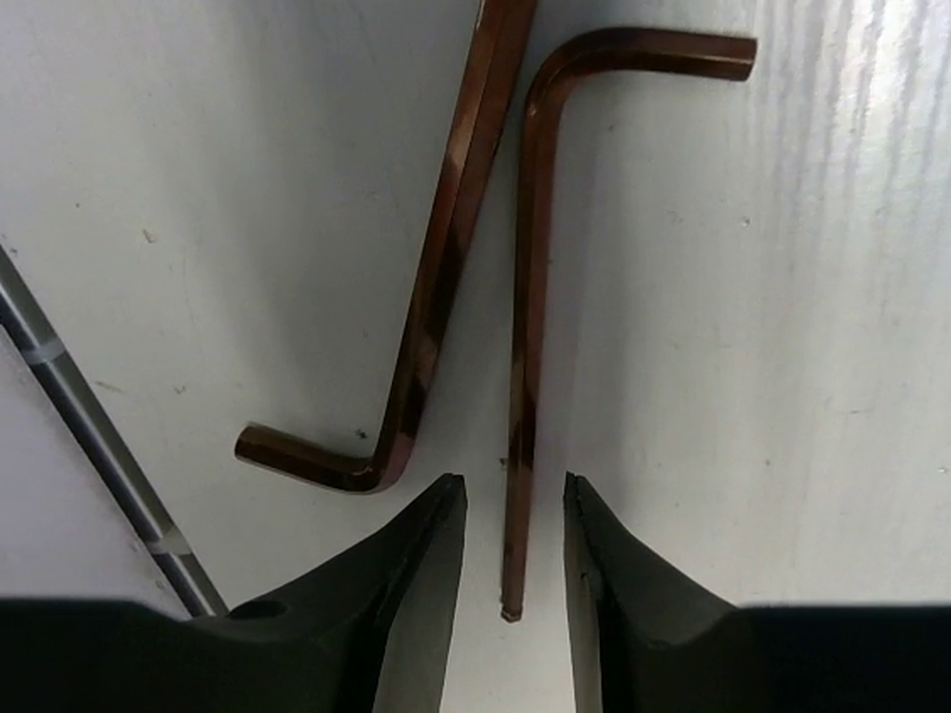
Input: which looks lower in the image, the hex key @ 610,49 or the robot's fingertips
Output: The robot's fingertips.
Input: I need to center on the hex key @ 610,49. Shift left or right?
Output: Right.
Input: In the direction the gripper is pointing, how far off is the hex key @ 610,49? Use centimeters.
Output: 2.6 cm.
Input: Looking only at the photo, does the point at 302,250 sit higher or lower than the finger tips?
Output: Higher.
